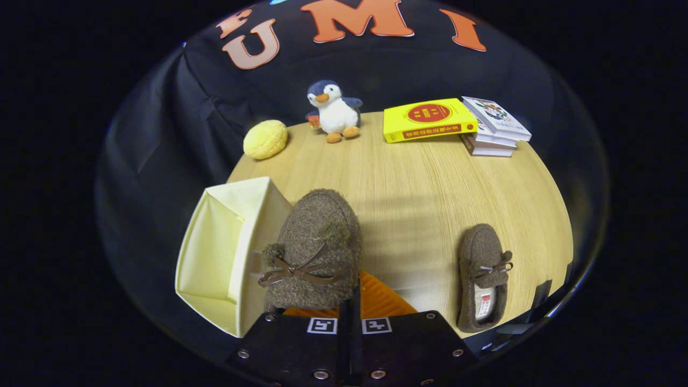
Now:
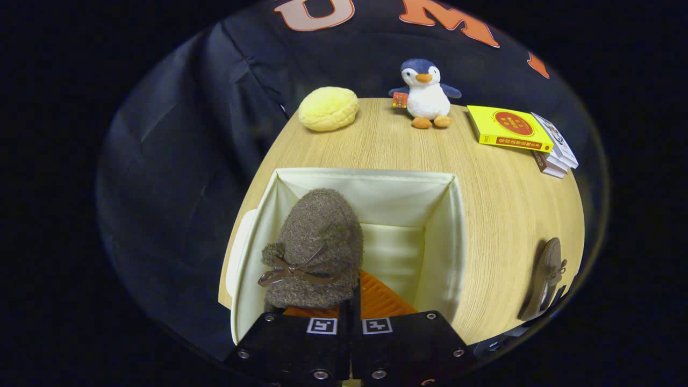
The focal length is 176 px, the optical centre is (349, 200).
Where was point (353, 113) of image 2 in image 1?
[280, 141]
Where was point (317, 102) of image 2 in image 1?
[252, 137]
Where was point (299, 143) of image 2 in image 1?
[248, 170]
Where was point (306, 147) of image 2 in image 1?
[251, 173]
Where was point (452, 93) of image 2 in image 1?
[353, 103]
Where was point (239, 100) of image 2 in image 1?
[211, 136]
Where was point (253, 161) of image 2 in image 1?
hidden
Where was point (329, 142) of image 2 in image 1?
[265, 167]
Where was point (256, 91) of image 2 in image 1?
[223, 127]
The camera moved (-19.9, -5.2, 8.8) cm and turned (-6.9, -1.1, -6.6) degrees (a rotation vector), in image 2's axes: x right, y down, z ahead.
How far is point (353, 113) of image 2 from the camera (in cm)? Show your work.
In image 1: (280, 141)
Lens distortion: too large to triangulate
Estimated depth ≈ 40.7 cm
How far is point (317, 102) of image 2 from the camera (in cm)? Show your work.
In image 1: (252, 137)
Lens distortion: too large to triangulate
Estimated depth ≈ 36.1 cm
